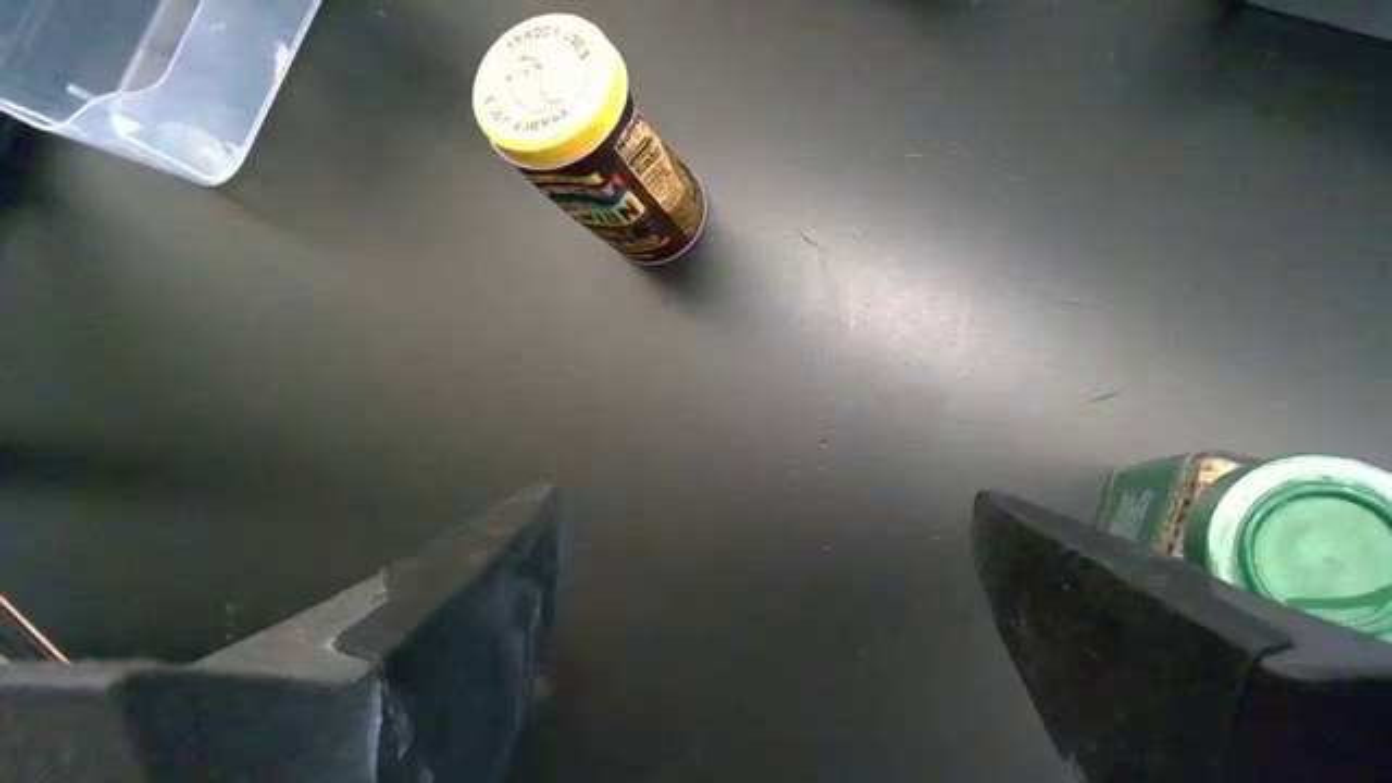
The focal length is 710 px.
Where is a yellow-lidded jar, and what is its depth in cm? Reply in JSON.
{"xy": [562, 122], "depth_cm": 22.1}
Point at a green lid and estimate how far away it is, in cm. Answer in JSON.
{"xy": [1288, 533], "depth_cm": 14.9}
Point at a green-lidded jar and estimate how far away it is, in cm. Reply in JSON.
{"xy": [1153, 488], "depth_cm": 20.2}
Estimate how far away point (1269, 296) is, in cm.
25.2
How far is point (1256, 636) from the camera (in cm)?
6.2
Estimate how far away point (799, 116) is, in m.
0.318
